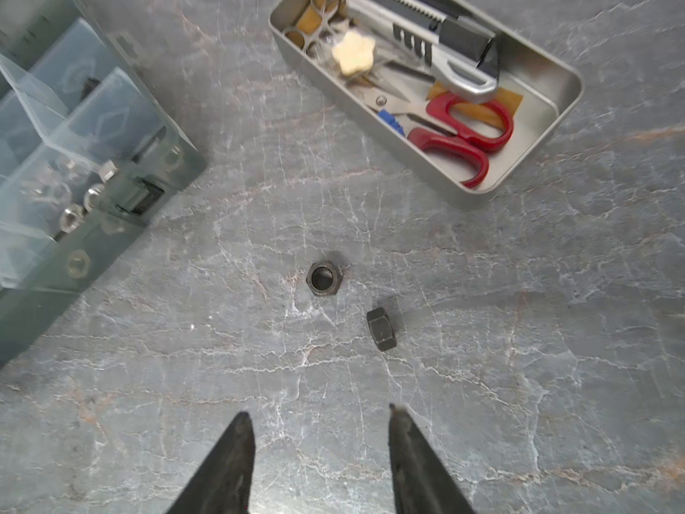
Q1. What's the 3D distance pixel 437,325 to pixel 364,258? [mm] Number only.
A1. 60

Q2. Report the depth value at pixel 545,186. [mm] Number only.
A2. 205

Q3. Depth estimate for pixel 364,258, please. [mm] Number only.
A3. 216

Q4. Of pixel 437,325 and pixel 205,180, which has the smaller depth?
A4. pixel 437,325

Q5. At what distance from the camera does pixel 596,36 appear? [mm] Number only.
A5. 215

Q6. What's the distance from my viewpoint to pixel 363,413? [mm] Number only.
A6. 201

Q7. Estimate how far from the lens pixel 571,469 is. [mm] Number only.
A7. 180

